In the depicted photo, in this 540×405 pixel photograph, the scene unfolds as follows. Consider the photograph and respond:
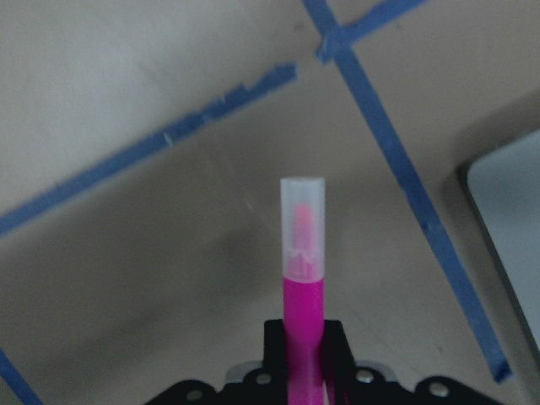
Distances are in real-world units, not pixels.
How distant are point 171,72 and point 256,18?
0.046 m

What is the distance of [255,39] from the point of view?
0.179 meters

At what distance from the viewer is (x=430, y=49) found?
0.585ft

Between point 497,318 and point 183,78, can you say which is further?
point 497,318

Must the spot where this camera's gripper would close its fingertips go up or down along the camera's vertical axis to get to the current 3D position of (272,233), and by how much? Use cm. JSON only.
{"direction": "up", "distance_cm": 4.3}

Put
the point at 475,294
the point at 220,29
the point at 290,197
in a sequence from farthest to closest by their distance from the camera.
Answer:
the point at 475,294, the point at 220,29, the point at 290,197

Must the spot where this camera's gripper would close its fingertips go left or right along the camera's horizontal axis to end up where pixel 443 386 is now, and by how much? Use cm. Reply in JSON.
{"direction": "right", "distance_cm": 3.3}

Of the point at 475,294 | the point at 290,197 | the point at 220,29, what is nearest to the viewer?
the point at 290,197

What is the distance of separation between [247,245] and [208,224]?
23mm

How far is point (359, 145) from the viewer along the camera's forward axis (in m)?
0.188

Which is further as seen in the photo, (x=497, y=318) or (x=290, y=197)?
(x=497, y=318)

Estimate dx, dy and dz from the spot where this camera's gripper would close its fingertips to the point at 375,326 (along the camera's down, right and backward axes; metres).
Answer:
(0.008, 0.043, -0.048)

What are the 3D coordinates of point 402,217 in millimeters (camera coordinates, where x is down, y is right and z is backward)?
(7, 65, -195)

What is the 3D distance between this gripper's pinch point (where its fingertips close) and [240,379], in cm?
4.7

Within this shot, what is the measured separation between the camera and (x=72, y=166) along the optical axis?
0.637ft

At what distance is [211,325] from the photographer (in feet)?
0.692

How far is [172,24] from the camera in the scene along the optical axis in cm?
17.9

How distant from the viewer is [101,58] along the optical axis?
0.183 meters

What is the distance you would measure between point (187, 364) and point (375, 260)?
118 millimetres

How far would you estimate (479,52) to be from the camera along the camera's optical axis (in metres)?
0.178

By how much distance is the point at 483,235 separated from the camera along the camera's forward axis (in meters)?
0.196

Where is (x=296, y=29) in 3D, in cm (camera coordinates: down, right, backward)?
(-8.0, 1.1, -17.8)

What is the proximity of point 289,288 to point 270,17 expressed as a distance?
4.77 inches

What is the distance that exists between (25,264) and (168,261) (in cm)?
7.6

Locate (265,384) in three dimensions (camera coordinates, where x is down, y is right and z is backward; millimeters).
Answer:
(51, -2, -110)

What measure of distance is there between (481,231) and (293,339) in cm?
11.7

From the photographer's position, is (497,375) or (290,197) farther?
(497,375)
